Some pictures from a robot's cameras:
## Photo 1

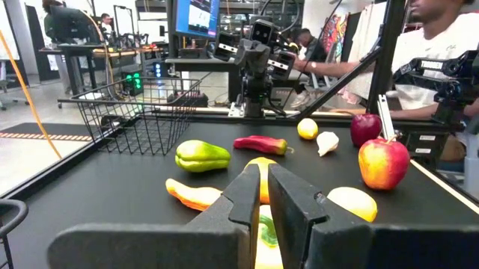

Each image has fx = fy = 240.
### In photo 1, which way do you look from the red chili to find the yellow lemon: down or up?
down

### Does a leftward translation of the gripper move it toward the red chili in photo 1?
No.

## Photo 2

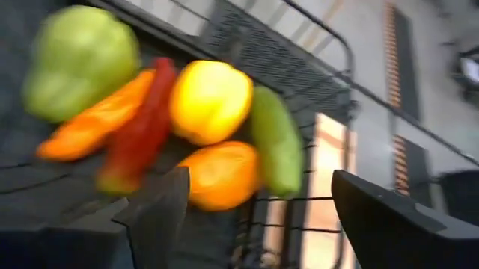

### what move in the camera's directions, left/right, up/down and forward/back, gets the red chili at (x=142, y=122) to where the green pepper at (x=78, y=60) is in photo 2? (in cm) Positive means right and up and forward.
-4, 5, -1

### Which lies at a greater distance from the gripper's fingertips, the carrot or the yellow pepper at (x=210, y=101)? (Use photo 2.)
carrot

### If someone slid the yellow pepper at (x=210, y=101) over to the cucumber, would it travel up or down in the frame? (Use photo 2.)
down

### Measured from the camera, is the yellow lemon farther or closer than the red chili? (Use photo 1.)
closer

